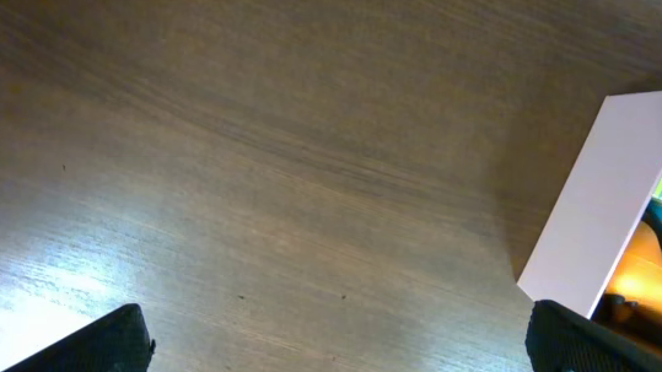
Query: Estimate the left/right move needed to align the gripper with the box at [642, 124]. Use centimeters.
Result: 21.8 cm right, more or less.
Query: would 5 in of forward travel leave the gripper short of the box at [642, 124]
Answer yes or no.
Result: Yes.
